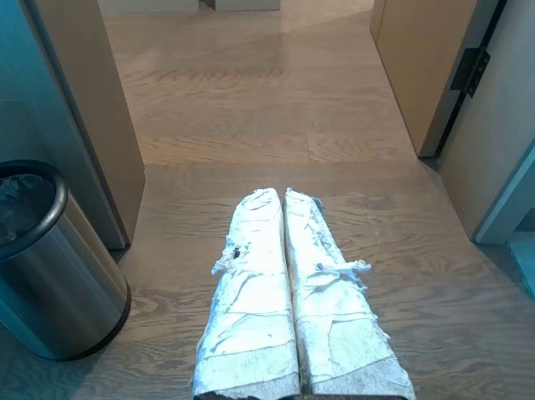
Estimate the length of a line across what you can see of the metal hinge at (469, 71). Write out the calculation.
Physical size ≈ 10.3 cm
Edge pixels: (461, 91), (480, 47)
Apparent size = √((480 − 461)² + (91 − 47)²) = 48 px
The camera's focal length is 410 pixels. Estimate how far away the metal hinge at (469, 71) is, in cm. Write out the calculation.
Distance from the camera = focal length × physical size / apparent size = 410 × 10.3 / 48 = 88.0 cm
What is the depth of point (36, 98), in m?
0.646
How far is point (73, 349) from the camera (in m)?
0.764
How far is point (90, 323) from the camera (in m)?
0.744
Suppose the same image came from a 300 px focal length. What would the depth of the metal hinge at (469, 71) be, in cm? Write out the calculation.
Distance from the camera = focal length × physical size / apparent size = 300 × 10.3 / 48 = 64.4 cm
